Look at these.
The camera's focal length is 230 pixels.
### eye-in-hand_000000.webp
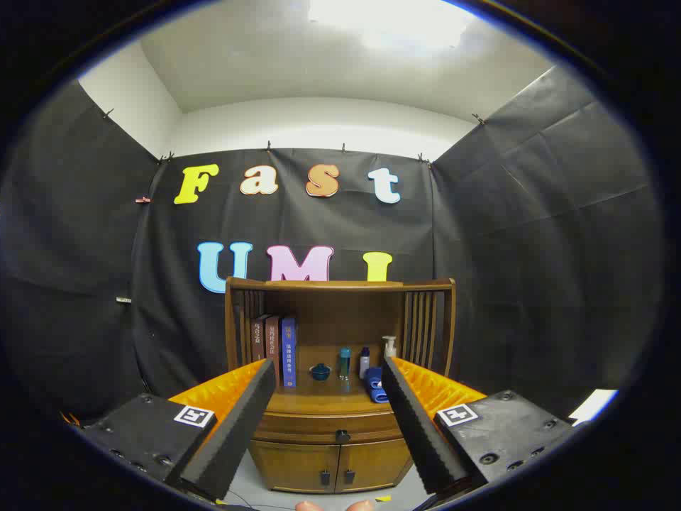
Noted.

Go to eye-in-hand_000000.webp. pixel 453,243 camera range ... 1231 millimetres.
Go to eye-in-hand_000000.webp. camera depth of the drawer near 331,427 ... 422 millimetres.
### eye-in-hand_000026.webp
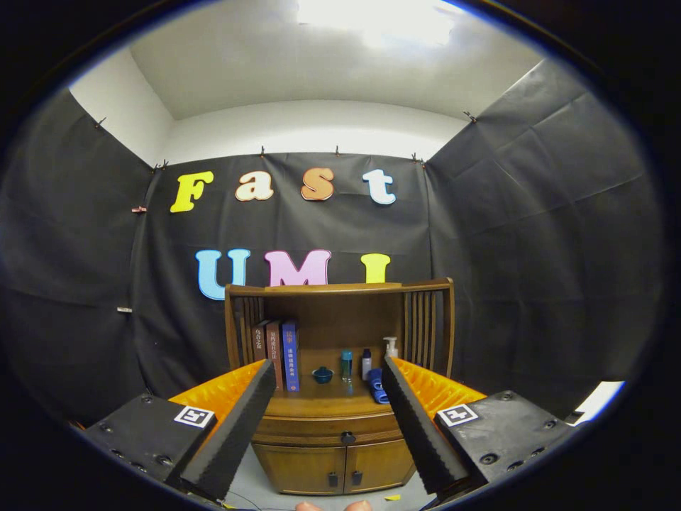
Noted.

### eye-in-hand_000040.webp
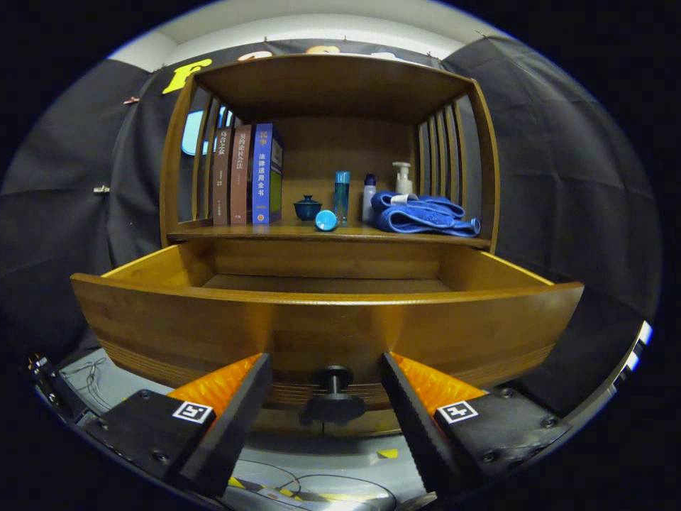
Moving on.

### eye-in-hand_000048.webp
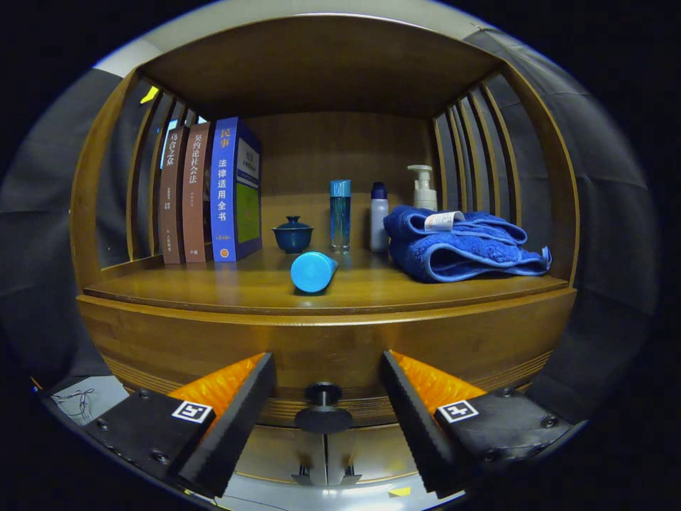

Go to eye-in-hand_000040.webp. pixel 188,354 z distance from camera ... 135 millimetres.
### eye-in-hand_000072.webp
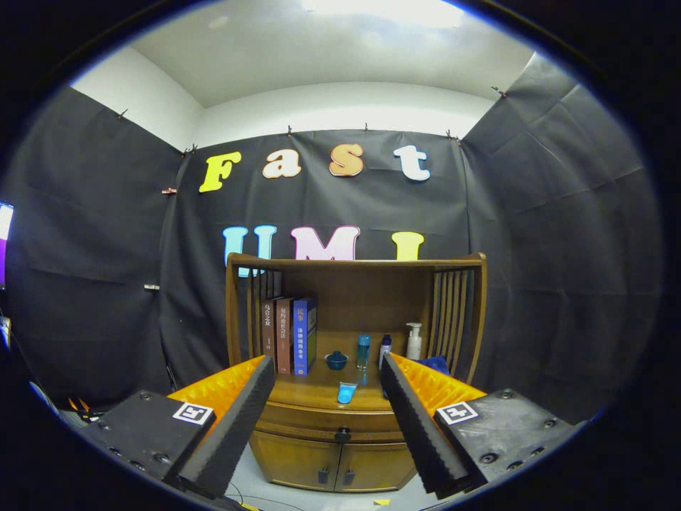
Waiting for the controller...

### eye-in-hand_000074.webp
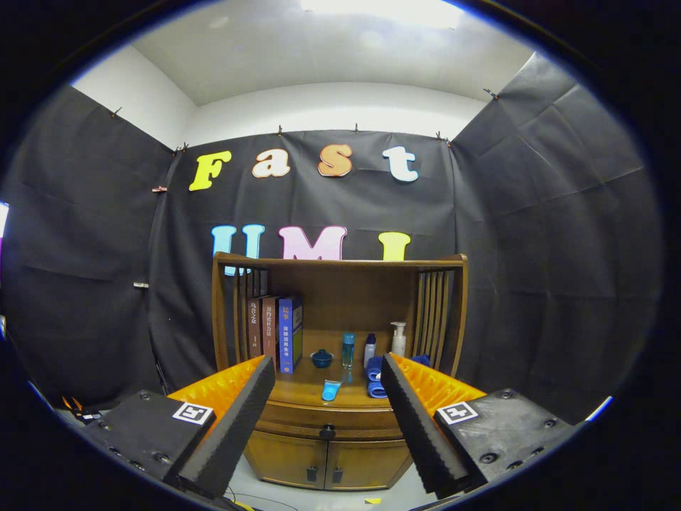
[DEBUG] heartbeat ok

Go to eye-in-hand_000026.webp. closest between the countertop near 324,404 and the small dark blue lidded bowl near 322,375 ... The countertop.
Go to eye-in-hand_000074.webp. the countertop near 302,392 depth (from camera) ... 485 millimetres.
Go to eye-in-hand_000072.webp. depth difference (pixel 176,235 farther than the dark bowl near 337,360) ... 564 millimetres.
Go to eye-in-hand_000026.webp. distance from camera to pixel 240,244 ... 1153 millimetres.
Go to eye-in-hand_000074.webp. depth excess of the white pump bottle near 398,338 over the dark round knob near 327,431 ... 286 millimetres.
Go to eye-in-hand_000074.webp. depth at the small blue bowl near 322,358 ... 658 millimetres.
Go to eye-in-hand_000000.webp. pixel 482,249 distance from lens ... 1016 millimetres.
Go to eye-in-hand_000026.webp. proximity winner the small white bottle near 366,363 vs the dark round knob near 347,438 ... The dark round knob.
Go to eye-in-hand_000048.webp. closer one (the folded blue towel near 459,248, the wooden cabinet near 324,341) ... The wooden cabinet.
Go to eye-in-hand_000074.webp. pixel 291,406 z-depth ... 410 millimetres.
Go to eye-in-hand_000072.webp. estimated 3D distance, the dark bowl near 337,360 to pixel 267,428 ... 326 millimetres.
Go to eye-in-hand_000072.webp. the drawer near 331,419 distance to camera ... 392 millimetres.
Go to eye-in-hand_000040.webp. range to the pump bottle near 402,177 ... 550 millimetres.
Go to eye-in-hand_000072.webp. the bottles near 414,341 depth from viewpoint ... 644 millimetres.
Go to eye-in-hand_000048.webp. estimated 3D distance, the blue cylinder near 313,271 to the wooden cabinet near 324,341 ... 62 millimetres.
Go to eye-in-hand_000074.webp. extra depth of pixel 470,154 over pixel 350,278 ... 298 millimetres.
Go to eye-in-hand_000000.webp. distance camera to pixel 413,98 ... 1911 millimetres.
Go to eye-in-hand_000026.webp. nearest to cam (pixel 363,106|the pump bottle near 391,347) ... The pump bottle near 391,347.
